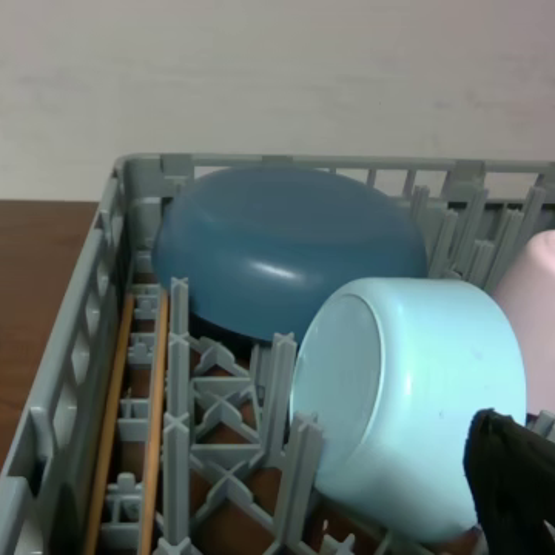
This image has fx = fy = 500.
the light-blue cup seen at column 409, row 355 left/right of gripper: Right.
the dark-blue bowl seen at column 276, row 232 lateral side vs the fingertips: Right.
